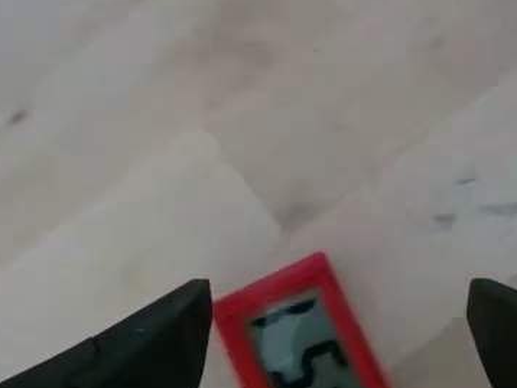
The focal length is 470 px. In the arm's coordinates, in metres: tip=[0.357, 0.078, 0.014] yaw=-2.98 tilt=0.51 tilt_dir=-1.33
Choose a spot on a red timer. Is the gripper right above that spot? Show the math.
Red timer: at (305, 364)
Going straight down, the gripper lands at: (334, 292)
Offset right in the image ~ -0.008 m
Offset up in the image ~ -0.018 m
Image right, in the arm's axes = (cos(yaw), sin(yaw)) = (cos(-2.98), sin(-2.98)) = (-0.987, -0.161)
Image up, in the arm's axes = (-sin(yaw), cos(yaw)) = (0.161, -0.987)
Move = offset right * image right + offset up * image up = -0.008 * (-0.987, -0.161) + (-0.018) * (0.161, -0.987) = (0.005, 0.019) m
Goal = tip + move = (0.357, 0.078) + (0.005, 0.019) = (0.362, 0.097) m
Distance to move = sqrt(0.005**2 + 0.019**2) = 0.01965 m
Lined up (within 0.02 m)? 0.01965 < 0.02, so yes
